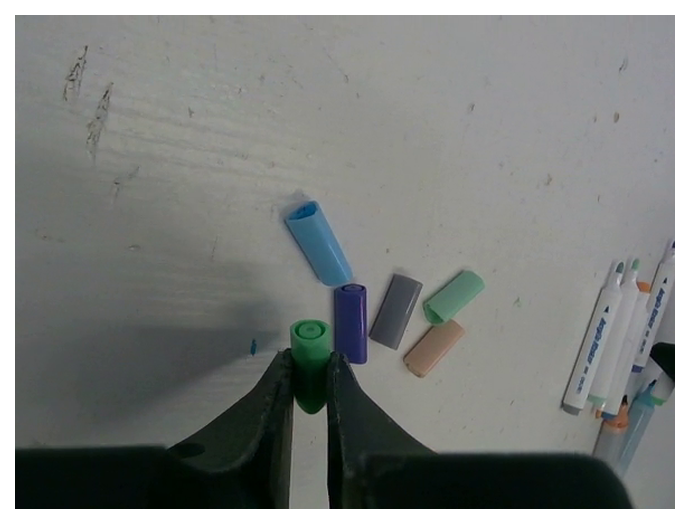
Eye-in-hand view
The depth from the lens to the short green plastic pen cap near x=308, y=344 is five inches.
